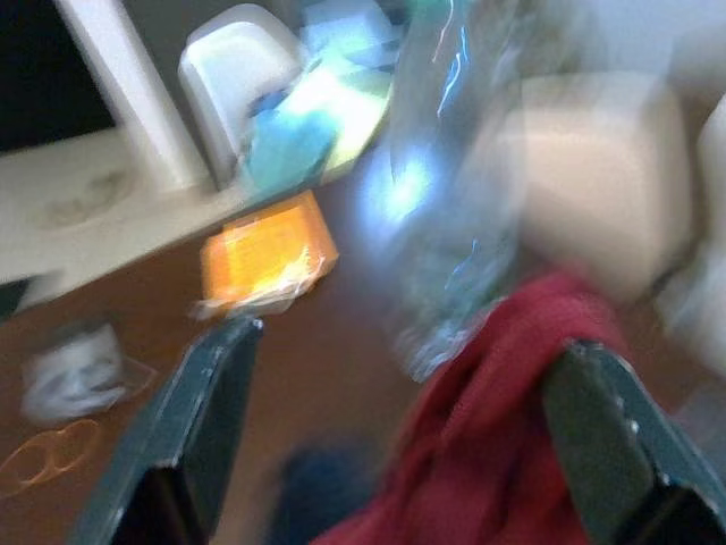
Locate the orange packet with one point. <266, 243>
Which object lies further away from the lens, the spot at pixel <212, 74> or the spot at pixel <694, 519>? Checking the spot at pixel <212, 74> against the spot at pixel <694, 519>, the farther from the camera turns out to be the spot at pixel <212, 74>.
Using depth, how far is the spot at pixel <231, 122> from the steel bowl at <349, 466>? I can't see the steel bowl here.
